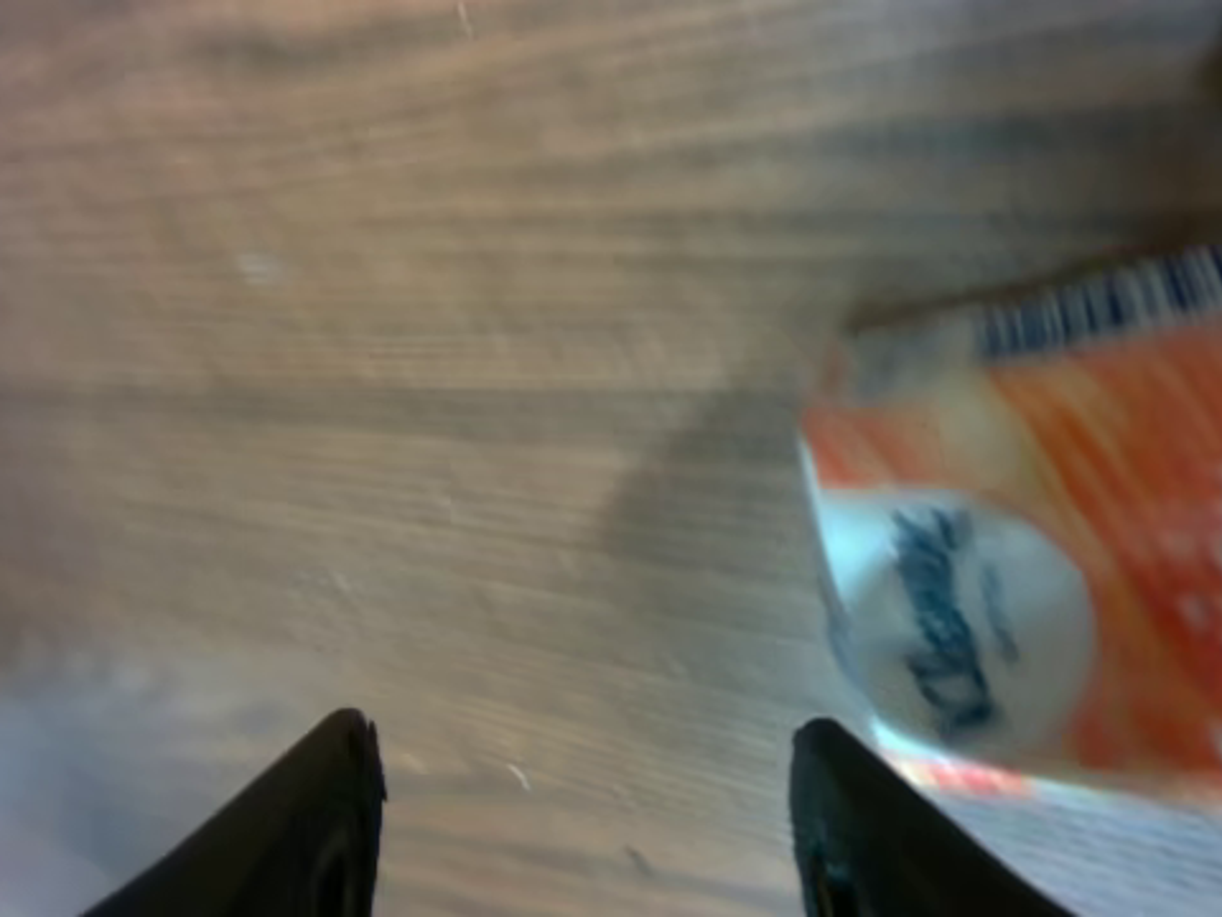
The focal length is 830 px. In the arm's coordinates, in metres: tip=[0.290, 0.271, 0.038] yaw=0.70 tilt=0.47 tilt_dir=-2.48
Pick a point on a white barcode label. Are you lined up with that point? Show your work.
White barcode label: pixel (1200, 284)
Going straight down, the gripper lands at: (740, 567)
Gap right in the picture ≈ 0.049 m
Gap up in the picture ≈ 0.052 m
Picture right, in the arm's axes = (cos(yaw), sin(yaw)) = (cos(0.70), sin(0.70)) = (0.765, 0.644)
Picture up, in the arm's axes = (-sin(yaw), cos(yaw)) = (-0.644, 0.765)
Move = gap right × picture right + gap up × picture up = 0.049 × (0.765, 0.644) + 0.052 × (-0.644, 0.765) = (0.004, 0.071) m
Goal = tip + move = (0.290, 0.271) + (0.004, 0.071) = (0.294, 0.342) m
Length of the move = √(0.004² + 0.071²) = 0.071 m
Lined up (within 0.02 m)? 0.071 ≥ 0.02, so no
